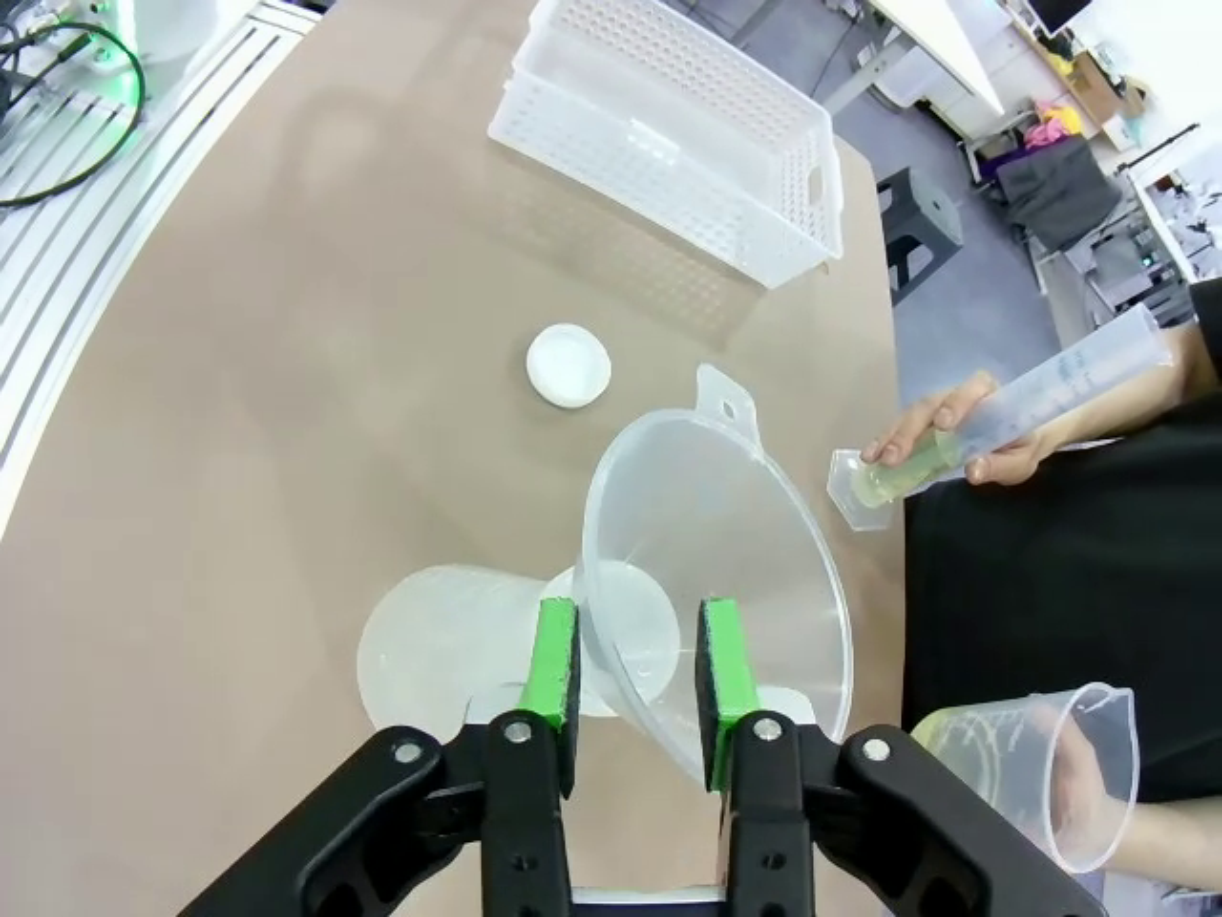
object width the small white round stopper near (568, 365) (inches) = 2.1
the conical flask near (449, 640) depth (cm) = 33.9
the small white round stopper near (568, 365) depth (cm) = 42.5
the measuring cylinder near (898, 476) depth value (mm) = 478
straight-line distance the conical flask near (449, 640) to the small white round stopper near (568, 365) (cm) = 18.2
